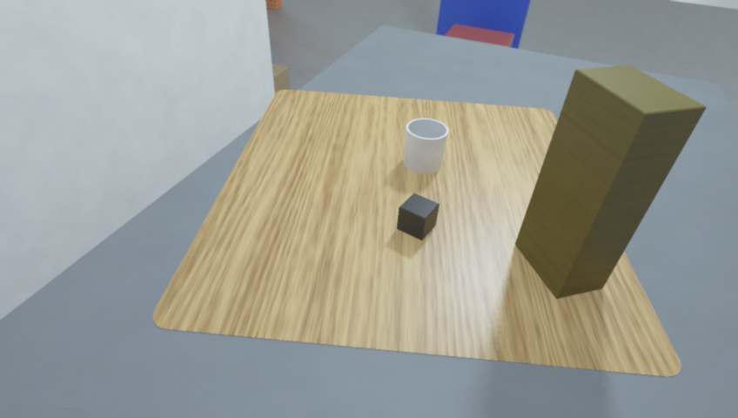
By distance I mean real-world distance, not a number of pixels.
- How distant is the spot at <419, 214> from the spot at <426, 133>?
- 0.141 metres
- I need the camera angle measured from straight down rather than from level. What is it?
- 50 deg
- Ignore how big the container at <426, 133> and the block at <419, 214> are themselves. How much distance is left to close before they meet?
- 0.069 metres
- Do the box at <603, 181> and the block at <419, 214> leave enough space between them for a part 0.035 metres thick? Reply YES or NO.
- YES
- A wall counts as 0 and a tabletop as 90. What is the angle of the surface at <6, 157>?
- 0 deg
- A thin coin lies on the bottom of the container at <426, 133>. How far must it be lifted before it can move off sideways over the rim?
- 0.035 metres
